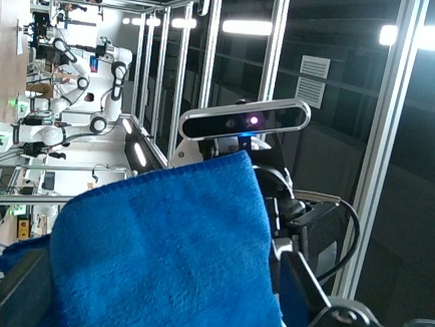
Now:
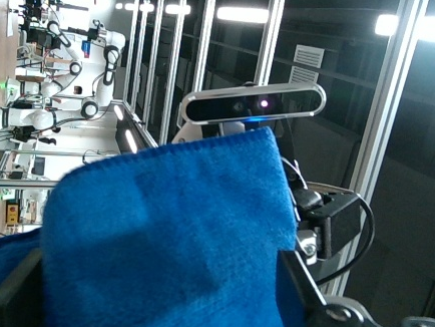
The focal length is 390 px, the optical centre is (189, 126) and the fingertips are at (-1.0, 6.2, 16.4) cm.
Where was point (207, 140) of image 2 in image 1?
[191, 166]
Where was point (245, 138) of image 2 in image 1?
[222, 162]
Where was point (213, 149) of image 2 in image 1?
[195, 173]
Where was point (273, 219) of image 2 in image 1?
[249, 231]
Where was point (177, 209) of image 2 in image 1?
[166, 226]
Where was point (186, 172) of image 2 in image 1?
[172, 193]
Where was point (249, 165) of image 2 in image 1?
[226, 185]
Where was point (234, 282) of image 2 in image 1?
[214, 286]
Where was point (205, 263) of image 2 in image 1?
[190, 271]
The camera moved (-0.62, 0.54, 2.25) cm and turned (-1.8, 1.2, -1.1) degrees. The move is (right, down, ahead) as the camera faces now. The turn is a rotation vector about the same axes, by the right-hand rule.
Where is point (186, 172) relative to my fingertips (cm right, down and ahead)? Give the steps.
Match in image 1: (172, 193)
Lens distortion: too large to triangulate
Estimated depth ≈ 15.7 cm
Right of the camera = (x − centre x) × depth / focal length = (186 − 189) × 15.7 / 390 = -0.1 cm
Down from the camera = (y − centre y) × depth / focal length = (172 − 126) × 15.7 / 390 = 1.9 cm
From the fingertips = (right, down, depth) − fingertips = (-0.1, 1.9, 15.7) − (-1.0, 6.2, 16.4) = (0.9, -4.3, -0.7) cm
Between the fingers? no
